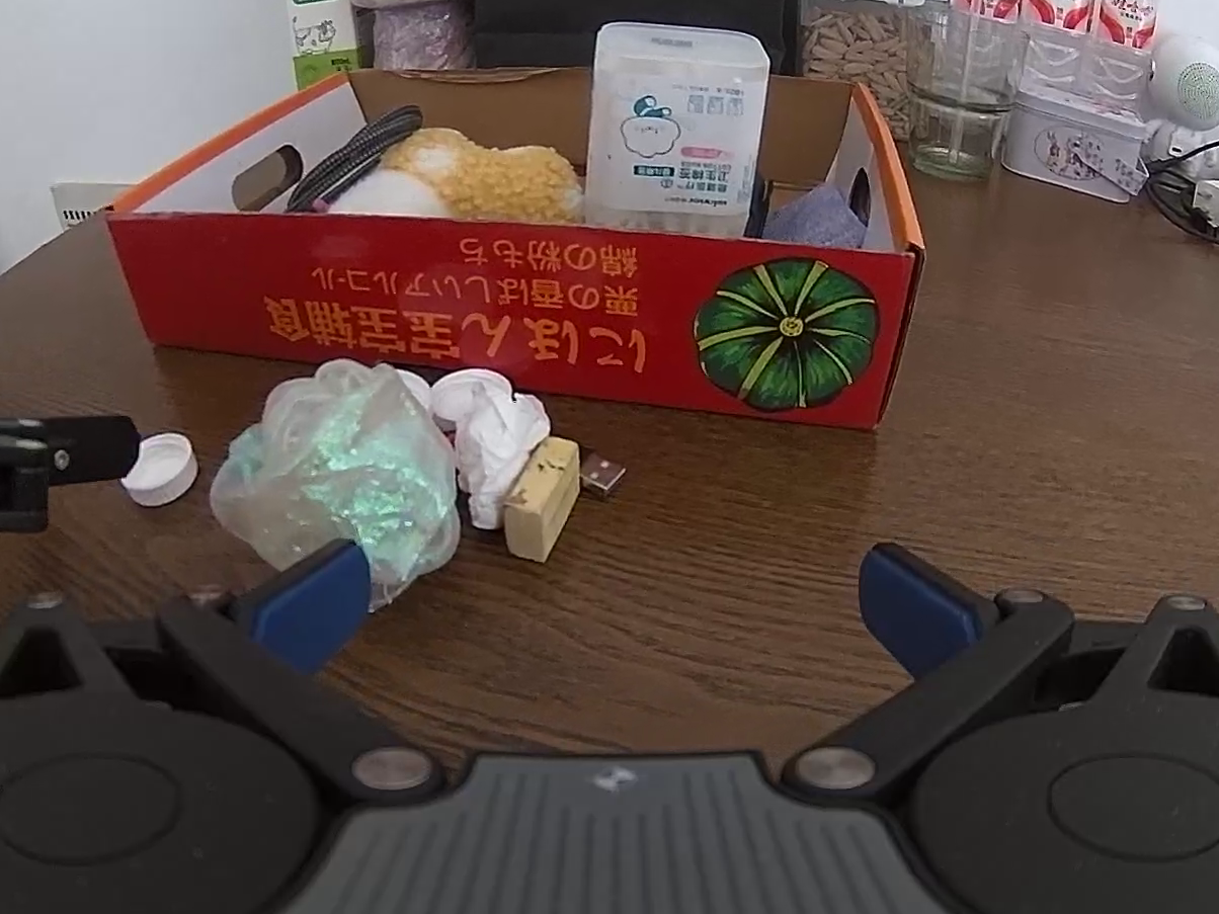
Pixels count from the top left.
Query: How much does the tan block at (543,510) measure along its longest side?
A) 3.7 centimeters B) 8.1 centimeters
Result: A) 3.7 centimeters
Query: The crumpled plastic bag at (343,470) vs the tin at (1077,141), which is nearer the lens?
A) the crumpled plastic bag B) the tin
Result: A) the crumpled plastic bag
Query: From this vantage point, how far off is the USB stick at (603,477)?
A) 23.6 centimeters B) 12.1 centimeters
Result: A) 23.6 centimeters
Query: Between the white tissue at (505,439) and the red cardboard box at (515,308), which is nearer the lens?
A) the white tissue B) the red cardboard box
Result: A) the white tissue
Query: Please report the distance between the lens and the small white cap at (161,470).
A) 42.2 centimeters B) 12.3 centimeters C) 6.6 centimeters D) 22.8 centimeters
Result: D) 22.8 centimeters
